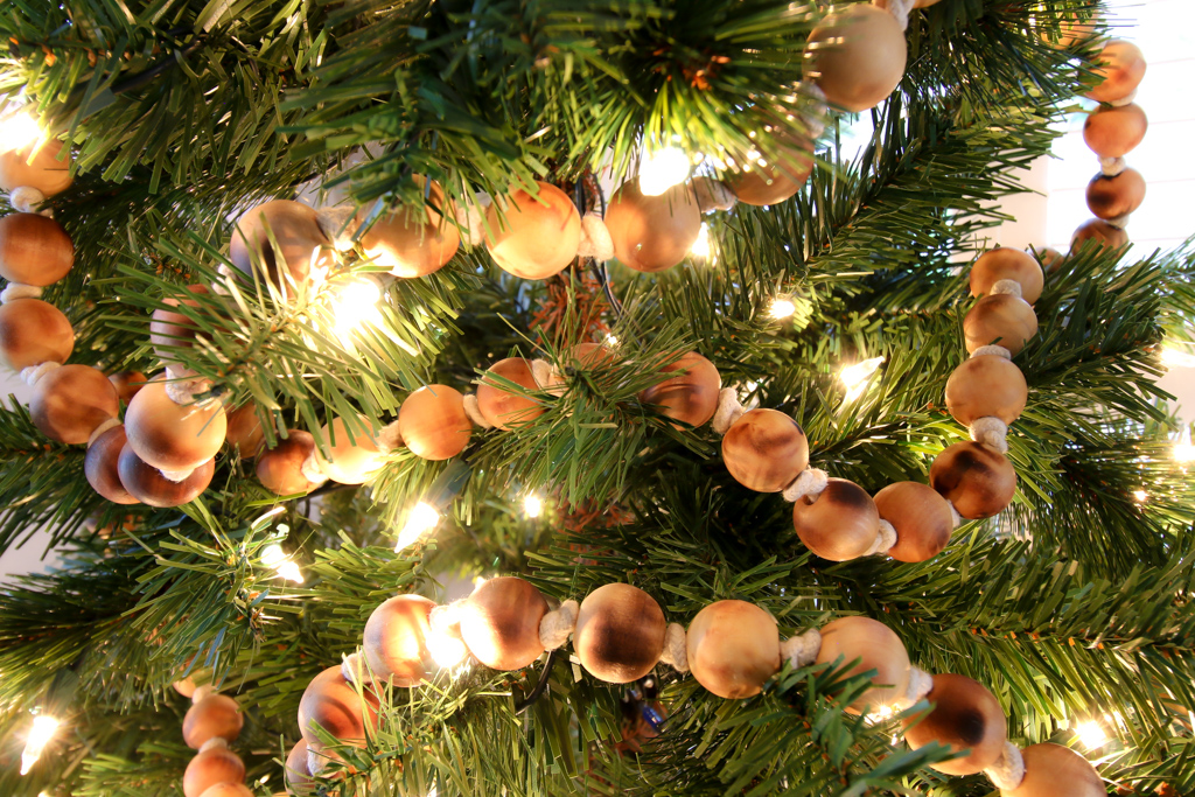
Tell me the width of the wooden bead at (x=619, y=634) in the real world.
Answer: Maybe 2.4 cm.
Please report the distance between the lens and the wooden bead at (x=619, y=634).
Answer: Somewhere near 20.5 cm.
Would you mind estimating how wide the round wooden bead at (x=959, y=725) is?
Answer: I'd say 2.6 cm.
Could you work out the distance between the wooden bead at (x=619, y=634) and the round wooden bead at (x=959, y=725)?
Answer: 8.5 cm or so.
